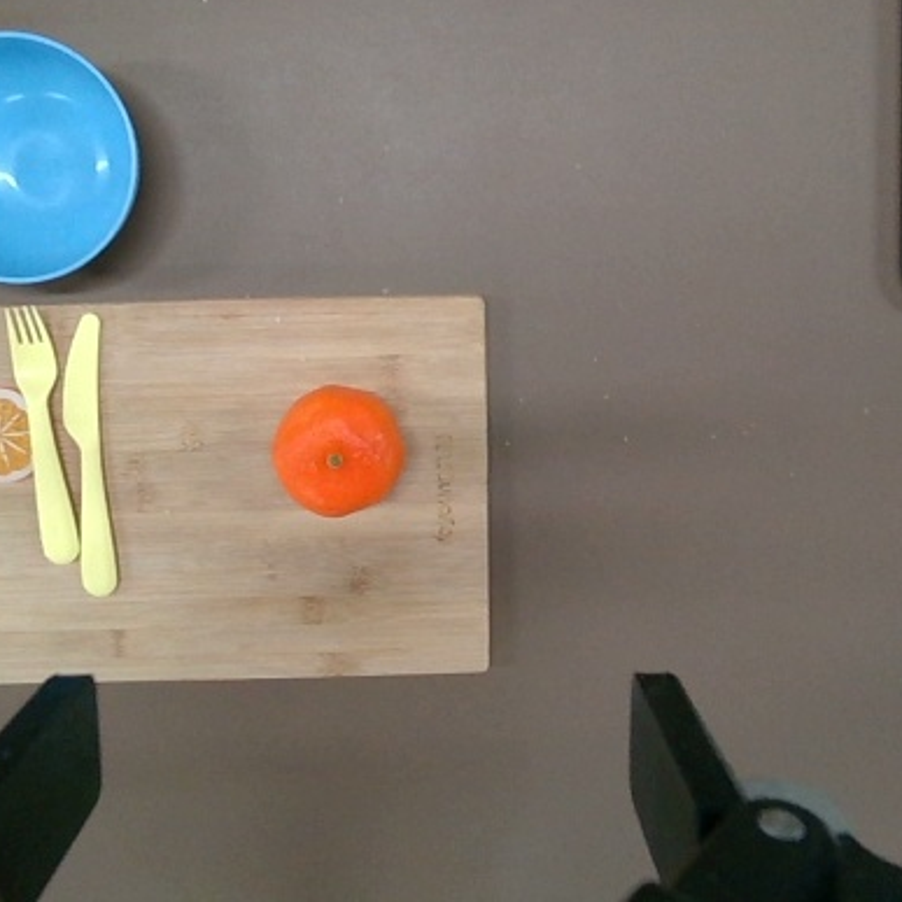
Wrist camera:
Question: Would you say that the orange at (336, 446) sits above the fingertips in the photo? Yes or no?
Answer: Yes

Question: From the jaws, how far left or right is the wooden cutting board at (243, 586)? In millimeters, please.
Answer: left 103

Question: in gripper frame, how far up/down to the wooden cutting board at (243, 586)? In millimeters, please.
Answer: down 118

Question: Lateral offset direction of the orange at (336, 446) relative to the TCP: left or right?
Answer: left

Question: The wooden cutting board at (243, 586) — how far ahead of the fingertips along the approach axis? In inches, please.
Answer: 15.2

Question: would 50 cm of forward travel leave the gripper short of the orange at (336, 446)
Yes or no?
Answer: No

